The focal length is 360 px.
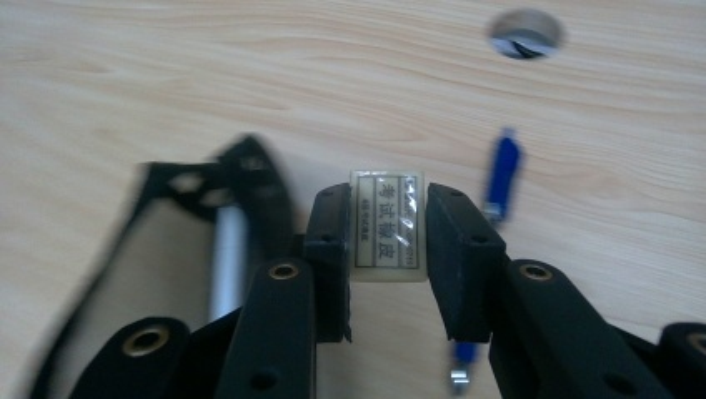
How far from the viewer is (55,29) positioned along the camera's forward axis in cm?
34.8

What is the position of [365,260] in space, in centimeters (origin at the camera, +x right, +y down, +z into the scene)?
(0.4, 1.8, 10.6)

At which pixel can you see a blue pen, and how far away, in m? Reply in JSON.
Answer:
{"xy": [503, 175], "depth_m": 0.198}

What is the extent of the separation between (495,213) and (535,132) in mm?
64

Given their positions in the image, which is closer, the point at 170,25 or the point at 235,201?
the point at 235,201

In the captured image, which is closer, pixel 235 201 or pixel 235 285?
pixel 235 201

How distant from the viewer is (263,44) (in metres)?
0.289

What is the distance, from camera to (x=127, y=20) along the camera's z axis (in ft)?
1.097

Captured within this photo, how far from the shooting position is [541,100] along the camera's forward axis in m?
0.224

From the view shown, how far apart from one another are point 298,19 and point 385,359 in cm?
26.1

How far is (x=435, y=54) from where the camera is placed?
0.834 ft

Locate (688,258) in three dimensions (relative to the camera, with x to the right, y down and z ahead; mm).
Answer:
(162, 29, 174)

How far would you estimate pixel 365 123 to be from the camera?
0.783 ft

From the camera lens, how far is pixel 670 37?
0.745 feet

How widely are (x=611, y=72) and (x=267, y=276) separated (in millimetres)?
253

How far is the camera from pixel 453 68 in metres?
0.246

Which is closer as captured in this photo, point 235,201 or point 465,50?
point 235,201

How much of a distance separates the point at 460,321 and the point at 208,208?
0.177 metres

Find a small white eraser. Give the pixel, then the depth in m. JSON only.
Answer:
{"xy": [387, 225], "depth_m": 0.111}
